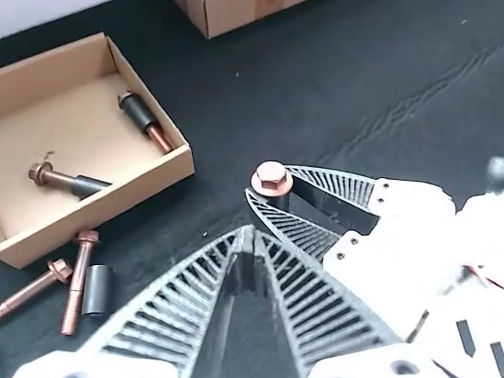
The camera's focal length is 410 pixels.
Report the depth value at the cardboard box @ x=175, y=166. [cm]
35.4 cm

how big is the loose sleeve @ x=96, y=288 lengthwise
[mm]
39 mm

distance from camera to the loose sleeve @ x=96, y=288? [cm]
31.5 cm

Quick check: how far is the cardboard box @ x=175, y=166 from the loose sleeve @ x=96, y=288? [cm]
11.2 cm

